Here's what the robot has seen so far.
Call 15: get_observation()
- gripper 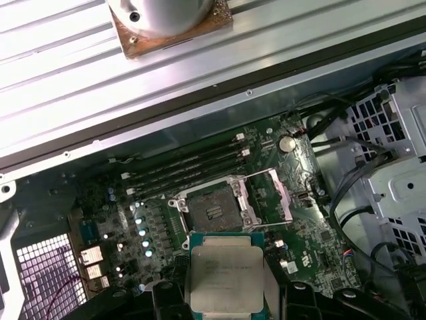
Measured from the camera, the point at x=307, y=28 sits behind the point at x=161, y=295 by 26 cm.
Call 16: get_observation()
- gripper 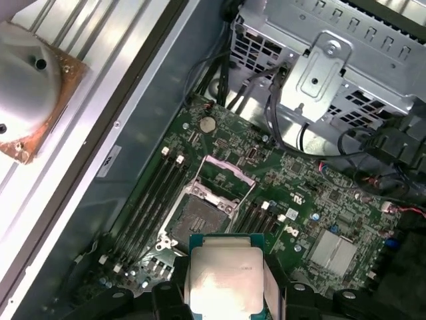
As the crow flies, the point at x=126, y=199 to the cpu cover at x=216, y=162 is 12 cm.
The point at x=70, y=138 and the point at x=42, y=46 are 12 cm apart.
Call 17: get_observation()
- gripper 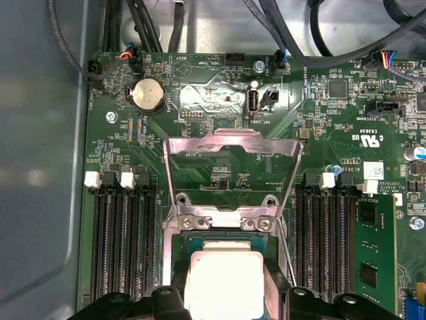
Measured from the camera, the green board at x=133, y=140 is 17 cm away.
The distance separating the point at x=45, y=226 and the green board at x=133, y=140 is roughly 7 cm.
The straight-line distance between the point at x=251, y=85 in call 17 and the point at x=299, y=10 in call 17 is 8 cm.
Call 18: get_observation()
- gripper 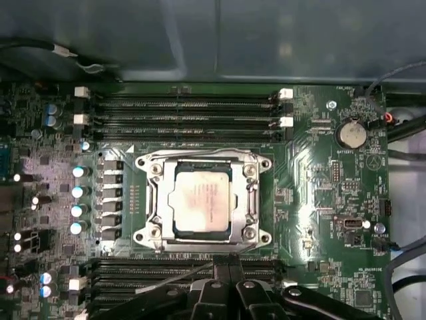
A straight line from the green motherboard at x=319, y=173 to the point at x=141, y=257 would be 15 cm long.
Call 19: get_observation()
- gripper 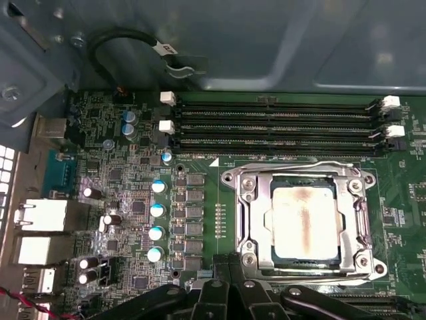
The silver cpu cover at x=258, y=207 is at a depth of 16 cm.
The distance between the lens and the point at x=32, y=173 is 15 cm.
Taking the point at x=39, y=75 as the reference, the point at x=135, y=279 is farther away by 4 cm.
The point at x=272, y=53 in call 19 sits 15 cm from the camera.
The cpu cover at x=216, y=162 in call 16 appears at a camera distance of 33 cm.
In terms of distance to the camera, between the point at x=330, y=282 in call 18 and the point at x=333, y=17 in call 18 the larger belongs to the point at x=330, y=282 in call 18.
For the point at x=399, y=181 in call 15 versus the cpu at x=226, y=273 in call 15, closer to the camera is the cpu at x=226, y=273 in call 15.
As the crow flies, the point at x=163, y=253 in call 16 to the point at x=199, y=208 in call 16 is 7 cm.
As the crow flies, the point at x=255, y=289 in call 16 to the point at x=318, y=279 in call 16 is 21 cm.
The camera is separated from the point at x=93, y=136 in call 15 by 19 cm.
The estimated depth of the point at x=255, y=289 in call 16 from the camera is 15 cm.
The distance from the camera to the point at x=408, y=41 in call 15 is 19 cm.
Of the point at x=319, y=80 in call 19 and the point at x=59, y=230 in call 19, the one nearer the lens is the point at x=59, y=230 in call 19.
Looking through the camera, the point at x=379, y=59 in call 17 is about 16 cm away.
